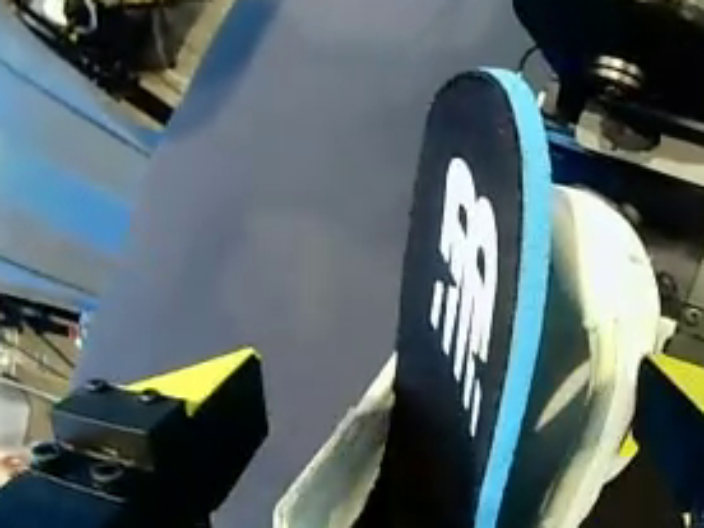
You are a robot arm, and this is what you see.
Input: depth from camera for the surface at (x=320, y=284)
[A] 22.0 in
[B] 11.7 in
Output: B
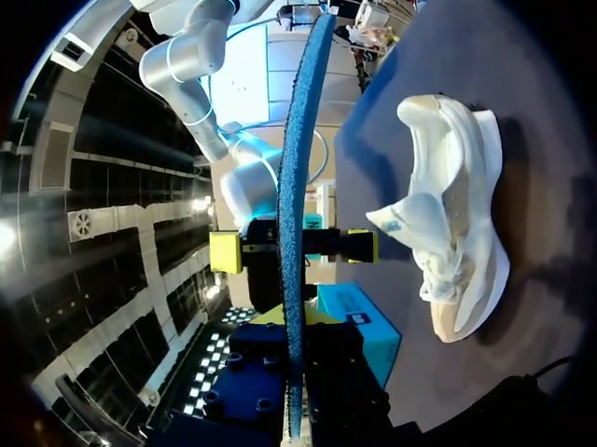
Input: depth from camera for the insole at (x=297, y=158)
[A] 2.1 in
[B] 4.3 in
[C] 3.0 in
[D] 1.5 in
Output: A
